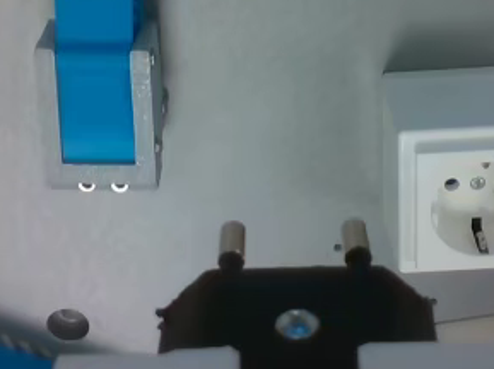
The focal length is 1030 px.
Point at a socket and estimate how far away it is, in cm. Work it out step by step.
Position in the image: (477, 139)
Edge pixels: (474, 69), (483, 267)
Apparent size = √((483 - 474)² + (267 - 69)²) = 198 px
Physical size ≈ 7.3 cm
Distance = focal length × physical size / apparent size = 1030 × 7.3 / 198 = 38.0 cm
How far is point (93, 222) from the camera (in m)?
0.429
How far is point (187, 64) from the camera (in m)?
0.395
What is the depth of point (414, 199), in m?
0.367
